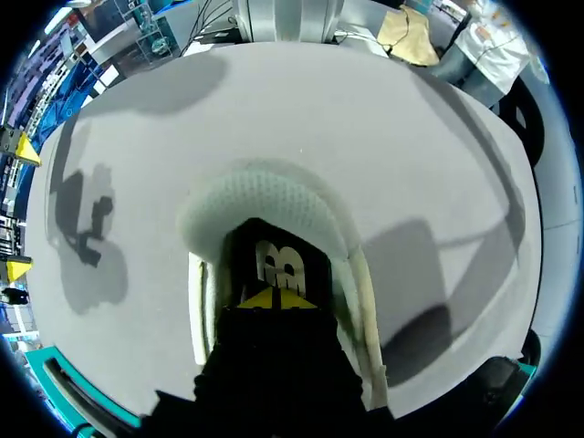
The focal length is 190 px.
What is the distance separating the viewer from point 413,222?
15.7 cm

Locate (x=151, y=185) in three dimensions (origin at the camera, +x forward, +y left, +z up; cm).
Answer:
(16.2, 13.7, 3.3)

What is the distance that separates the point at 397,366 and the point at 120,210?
0.345 metres

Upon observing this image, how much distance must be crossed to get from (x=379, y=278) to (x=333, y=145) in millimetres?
128

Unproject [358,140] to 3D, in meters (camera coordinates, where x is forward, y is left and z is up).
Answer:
(0.170, -0.071, 0.077)

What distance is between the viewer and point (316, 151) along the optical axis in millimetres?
167

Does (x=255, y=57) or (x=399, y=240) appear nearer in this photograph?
(x=399, y=240)

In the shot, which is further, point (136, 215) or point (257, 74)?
point (257, 74)

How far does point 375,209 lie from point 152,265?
21.4 cm

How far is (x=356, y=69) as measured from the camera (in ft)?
0.623

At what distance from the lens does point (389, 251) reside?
15.3cm

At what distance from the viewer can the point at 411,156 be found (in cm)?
16.8

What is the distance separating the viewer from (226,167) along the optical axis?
16.4 centimetres

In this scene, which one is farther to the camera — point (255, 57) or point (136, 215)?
point (255, 57)

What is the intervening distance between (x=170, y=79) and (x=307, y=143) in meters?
0.231

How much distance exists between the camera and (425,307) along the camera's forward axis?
143 millimetres

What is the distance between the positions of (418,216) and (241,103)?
0.216 metres

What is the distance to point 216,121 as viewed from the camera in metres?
0.173

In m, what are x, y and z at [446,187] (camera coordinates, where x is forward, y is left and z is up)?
(0.164, -0.186, 0.036)

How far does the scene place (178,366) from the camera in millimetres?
132

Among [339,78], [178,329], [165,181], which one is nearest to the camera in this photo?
[178,329]

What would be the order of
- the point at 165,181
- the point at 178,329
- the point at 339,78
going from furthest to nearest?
the point at 339,78 > the point at 165,181 > the point at 178,329

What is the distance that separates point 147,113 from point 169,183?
12.7 cm
